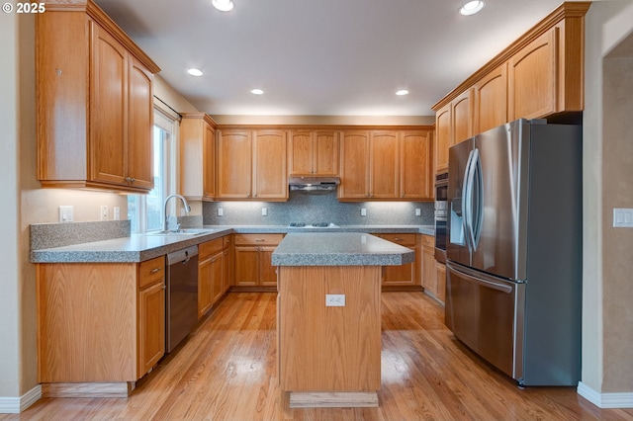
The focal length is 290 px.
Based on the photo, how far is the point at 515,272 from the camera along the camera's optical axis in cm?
193

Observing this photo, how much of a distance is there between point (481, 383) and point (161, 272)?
2.39 meters

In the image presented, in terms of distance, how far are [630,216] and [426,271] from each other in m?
2.35

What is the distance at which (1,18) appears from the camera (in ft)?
5.41

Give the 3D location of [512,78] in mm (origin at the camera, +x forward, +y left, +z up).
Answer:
(2246, -1512, 1017)

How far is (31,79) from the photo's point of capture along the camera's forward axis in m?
1.76

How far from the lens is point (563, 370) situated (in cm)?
193

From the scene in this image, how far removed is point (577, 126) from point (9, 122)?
347 centimetres

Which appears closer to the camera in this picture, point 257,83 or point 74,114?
point 74,114

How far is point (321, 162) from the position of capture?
4391 mm

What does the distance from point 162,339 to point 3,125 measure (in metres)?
1.67

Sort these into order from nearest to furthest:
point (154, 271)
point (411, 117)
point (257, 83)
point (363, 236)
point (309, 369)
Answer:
1. point (309, 369)
2. point (154, 271)
3. point (363, 236)
4. point (257, 83)
5. point (411, 117)

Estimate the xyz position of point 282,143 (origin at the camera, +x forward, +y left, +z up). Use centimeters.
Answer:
(437, 51, 100)

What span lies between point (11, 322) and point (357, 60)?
3234 millimetres

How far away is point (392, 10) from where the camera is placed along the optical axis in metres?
2.11

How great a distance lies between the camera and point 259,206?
4.66 m

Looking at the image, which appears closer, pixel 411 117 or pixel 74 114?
pixel 74 114

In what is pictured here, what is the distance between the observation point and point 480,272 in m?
2.23

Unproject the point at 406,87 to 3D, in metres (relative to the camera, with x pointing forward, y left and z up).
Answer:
(3.51, -1.08, 1.48)

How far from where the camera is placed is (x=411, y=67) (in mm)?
3012

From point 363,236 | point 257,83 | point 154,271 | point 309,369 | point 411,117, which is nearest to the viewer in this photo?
point 309,369

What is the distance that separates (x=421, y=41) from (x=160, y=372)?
11.0 feet
